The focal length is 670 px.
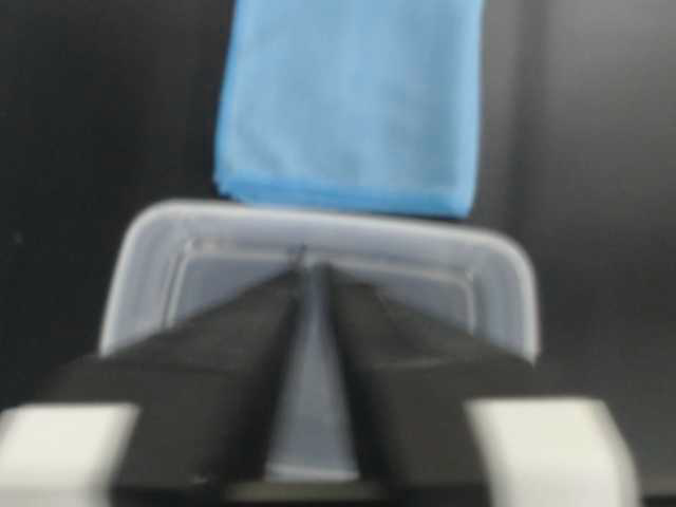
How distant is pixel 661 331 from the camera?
0.359m

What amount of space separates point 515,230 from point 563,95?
87 mm

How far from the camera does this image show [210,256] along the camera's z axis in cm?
36.8

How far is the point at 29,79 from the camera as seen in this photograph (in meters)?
0.388

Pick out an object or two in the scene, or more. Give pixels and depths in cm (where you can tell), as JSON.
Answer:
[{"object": "blue towel", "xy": [348, 107]}, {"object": "container", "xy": [496, 276], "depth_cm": 35.9}, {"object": "dark worktop", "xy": [95, 127], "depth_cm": 38.2}]

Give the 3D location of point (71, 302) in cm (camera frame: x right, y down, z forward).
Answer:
(-13.8, 2.9, 36.3)

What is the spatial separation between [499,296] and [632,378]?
0.081 m

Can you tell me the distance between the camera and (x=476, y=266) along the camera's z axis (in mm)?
367

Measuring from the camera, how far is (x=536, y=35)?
39.5 centimetres

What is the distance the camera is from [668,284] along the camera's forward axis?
0.364 meters

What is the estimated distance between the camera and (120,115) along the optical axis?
38.5cm

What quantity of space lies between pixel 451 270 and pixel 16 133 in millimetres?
257

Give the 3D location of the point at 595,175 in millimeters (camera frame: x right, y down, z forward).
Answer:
(151, -41, 376)

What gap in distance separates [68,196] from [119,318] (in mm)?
86

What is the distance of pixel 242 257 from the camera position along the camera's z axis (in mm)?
369
